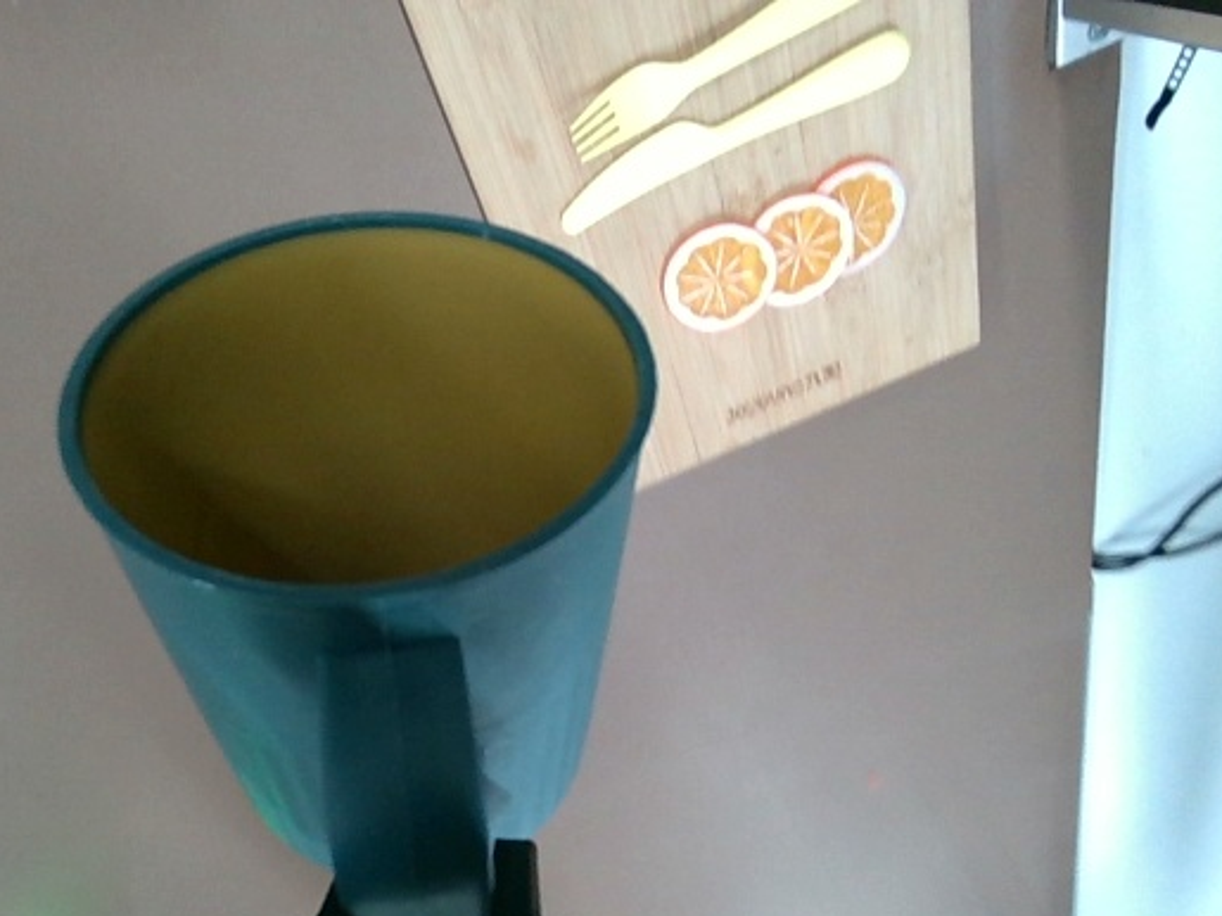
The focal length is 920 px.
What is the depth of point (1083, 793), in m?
0.898
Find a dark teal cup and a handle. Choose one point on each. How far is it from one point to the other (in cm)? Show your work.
Dark teal cup: pixel (354, 433), depth ~ 16.4 cm
Handle: pixel (872, 65), depth ~ 41.9 cm
Offset in the image plane ~ 28.9 cm
Depth offset = 41.9 - 16.4 = 25.5 cm
Distance = sqrt(offset in the image plane**2 + depth offset**2) = sqrt(28.9**2 + 25.5**2) = 38.5 cm
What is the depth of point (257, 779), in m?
0.147
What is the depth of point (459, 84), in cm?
39.9
